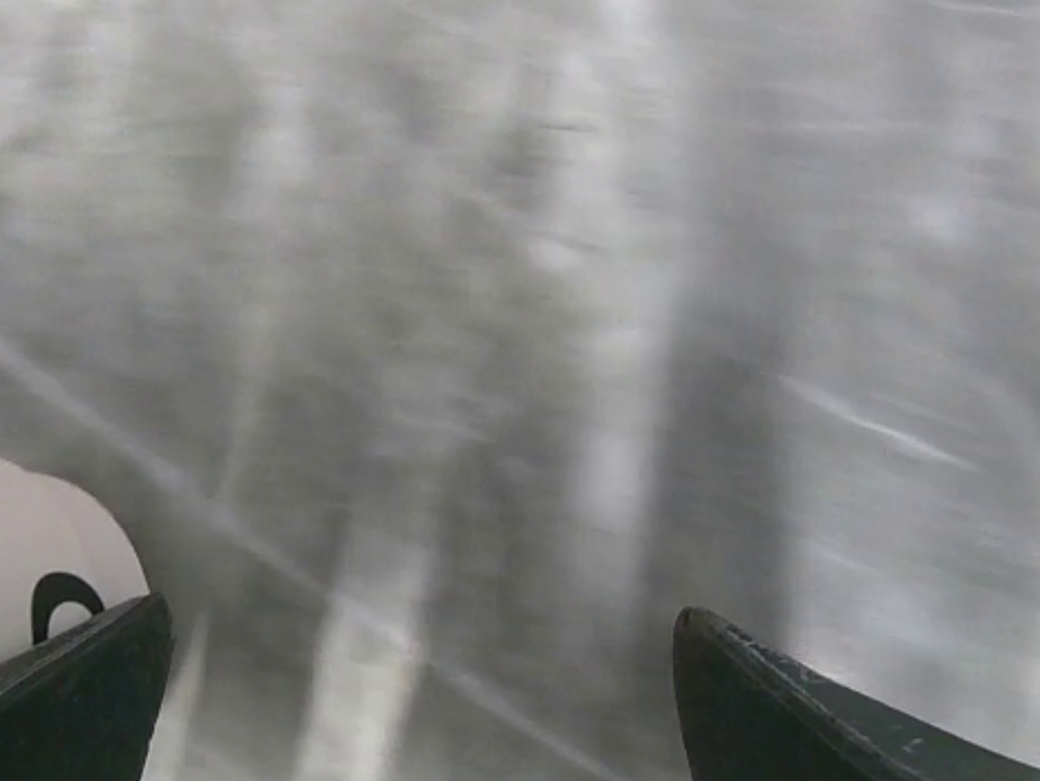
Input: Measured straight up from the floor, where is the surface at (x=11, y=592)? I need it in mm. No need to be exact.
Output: 43 millimetres
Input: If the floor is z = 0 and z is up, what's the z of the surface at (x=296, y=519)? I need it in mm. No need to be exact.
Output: 0 millimetres
